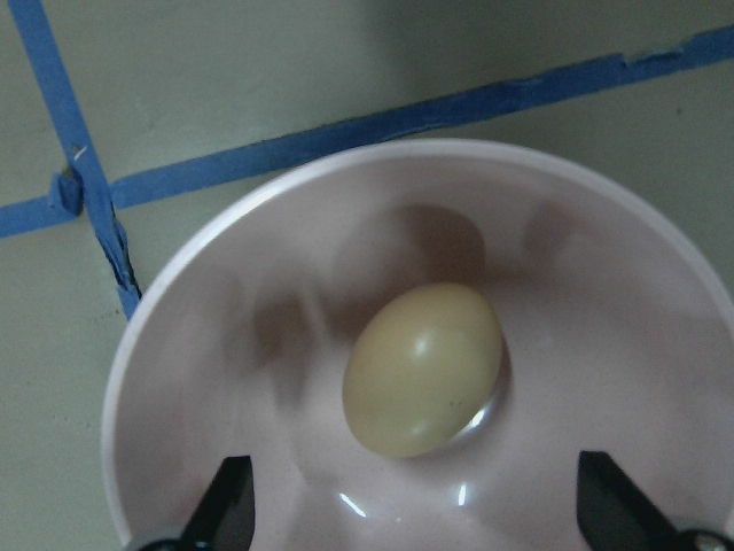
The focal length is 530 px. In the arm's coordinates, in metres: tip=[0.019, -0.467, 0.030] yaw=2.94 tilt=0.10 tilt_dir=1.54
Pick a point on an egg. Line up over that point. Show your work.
Egg: pixel (421, 372)
Where the gripper would land: (402, 412)
Offset right in the image ≈ 0.002 m
Offset up in the image ≈ 0.033 m
Image right, in the arm's axes = (cos(yaw), sin(yaw)) = (cos(2.94), sin(2.94)) = (-0.980, 0.200)
Image up, in the arm's axes = (-sin(yaw), cos(yaw)) = (-0.200, -0.980)
Move = offset right × image right + offset up × image up = 0.002 × (-0.980, 0.200) + 0.033 × (-0.200, -0.980) = (-0.009, -0.032) m
Goal = tip + move = (0.019, -0.467) + (-0.009, -0.032) = (0.010, -0.499) m
Length of the move = √((-0.009)² + (-0.032)²) = 0.033 m
Lined up before the move (within 0.02 m)? 0.033 ≥ 0.02, so no
